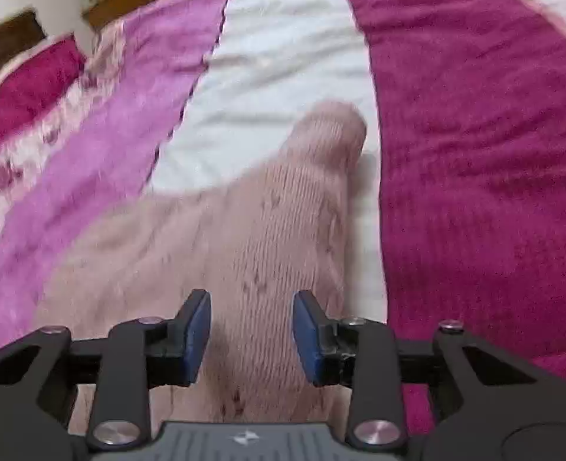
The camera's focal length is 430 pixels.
1. Less than 89mm between the lens and the pink sweater at (249, 240)? True or false?
False
2. Report the depth value at point (461, 392).
Roughly 68mm
3. How far is it from the pink sweater at (249, 240) over to the bed at (515, 182)?
Roughly 157mm
4. In the actual world, point (527, 380) is how far from point (461, 392)?
Roughly 16mm
5. How far is point (375, 52) from point (523, 61)?
Roughly 177mm
